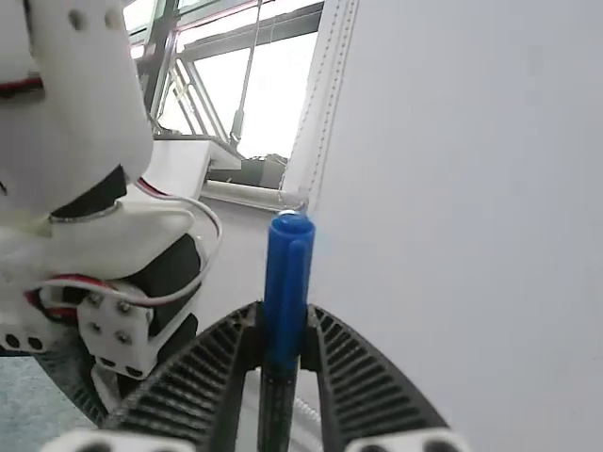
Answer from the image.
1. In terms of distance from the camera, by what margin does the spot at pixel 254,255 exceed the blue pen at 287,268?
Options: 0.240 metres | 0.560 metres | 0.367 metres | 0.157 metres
0.560 metres
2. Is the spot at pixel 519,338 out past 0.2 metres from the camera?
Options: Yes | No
Yes
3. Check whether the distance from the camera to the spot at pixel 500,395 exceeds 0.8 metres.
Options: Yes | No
No
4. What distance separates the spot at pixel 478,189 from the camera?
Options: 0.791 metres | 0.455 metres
0.455 metres
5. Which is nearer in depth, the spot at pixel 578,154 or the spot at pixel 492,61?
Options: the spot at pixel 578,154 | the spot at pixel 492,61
the spot at pixel 578,154
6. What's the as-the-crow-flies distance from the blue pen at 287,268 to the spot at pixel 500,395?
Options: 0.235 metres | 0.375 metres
0.375 metres
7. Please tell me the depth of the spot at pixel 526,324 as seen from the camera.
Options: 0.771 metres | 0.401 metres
0.401 metres
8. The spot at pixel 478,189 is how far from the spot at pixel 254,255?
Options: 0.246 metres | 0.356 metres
0.356 metres
